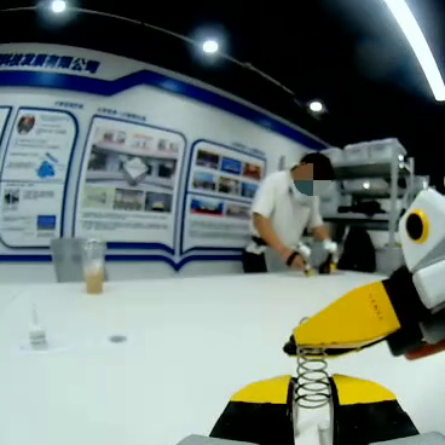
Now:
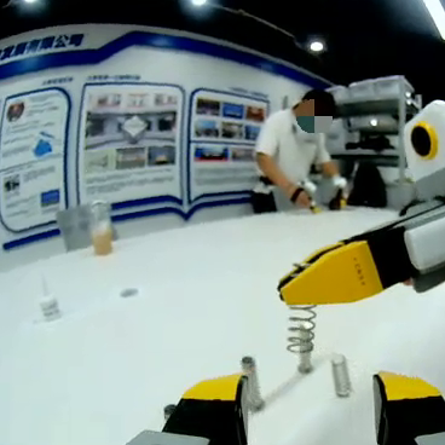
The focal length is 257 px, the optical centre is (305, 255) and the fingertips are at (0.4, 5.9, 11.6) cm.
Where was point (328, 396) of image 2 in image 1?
out of view
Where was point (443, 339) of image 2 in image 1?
[431, 401]
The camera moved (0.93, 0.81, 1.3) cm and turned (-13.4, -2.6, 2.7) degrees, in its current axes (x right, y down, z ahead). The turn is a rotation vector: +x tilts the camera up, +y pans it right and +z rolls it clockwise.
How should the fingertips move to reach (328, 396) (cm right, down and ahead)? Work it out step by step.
In image 1: out of view, so can't triangulate
Depth by eye: about 21.9 cm
Right of the camera: about 2.2 cm
Down from the camera: about 13.5 cm
Offset = (right, down, depth) - fingertips = (2.2, 13.5, 21.9) - (0.4, 5.9, 11.6) = (1.8, 7.6, 10.3) cm
Would closing now pinch that exact spot? no
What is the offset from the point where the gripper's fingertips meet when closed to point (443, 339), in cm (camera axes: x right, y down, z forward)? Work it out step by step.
In image 1: (431, 401)
Lens distortion: too large to triangulate
Depth by eye: about 29.5 cm
Right of the camera: about 18.4 cm
Down from the camera: about 11.2 cm
Offset = (right, down, depth) - fingertips = (18.4, 11.2, 29.5) - (0.4, 5.9, 11.6) = (18.0, 5.3, 17.9) cm
Would closing now pinch that exact spot? no
